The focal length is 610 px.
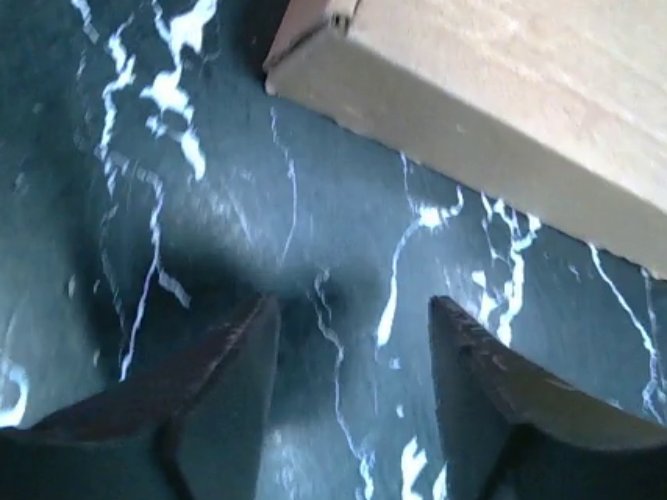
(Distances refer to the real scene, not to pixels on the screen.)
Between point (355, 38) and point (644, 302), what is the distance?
0.155 metres

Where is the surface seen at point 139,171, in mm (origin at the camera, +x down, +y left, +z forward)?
(-19, 47, 149)

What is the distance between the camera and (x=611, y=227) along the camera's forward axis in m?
0.168

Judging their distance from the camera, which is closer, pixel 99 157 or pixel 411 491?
pixel 99 157

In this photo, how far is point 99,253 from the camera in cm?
14.7

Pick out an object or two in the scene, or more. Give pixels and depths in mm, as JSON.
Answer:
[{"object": "box", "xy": [606, 52], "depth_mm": 131}]

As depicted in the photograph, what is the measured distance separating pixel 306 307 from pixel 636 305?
12.1 cm

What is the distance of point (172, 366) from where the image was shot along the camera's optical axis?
0.323 feet

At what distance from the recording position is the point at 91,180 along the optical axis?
0.145m

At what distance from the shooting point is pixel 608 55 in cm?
13.2

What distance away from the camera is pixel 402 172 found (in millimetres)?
173

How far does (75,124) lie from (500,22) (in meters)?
0.098

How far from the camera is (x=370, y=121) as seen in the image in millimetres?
154

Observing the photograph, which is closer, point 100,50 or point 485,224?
point 100,50

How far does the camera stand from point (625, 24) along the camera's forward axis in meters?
0.133

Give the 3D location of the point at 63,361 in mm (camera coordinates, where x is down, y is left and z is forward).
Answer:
(26, 63, 146)

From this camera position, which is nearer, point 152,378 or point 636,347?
point 152,378
